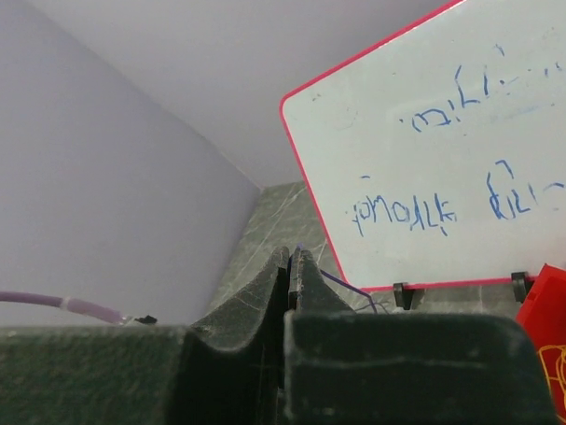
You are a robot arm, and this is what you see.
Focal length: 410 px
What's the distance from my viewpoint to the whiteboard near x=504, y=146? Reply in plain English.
Looking through the camera, the whiteboard near x=504, y=146 is about 389 millimeters away.
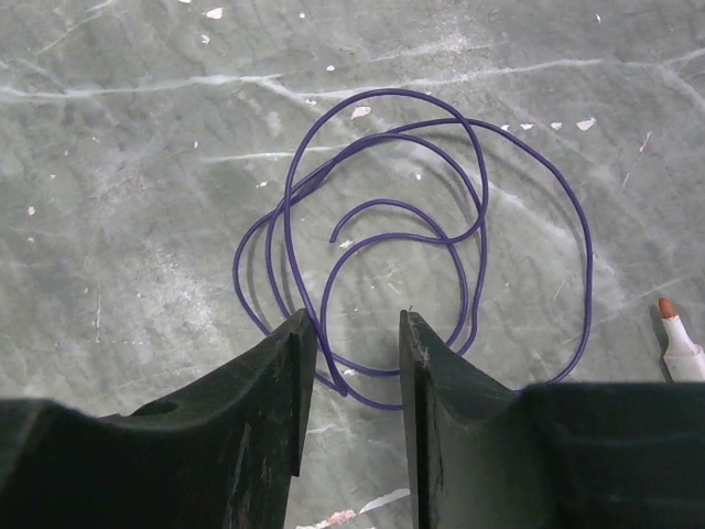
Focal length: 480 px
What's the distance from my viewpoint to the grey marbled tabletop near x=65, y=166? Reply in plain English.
Looking through the camera, the grey marbled tabletop near x=65, y=166 is about 186 millimeters away.
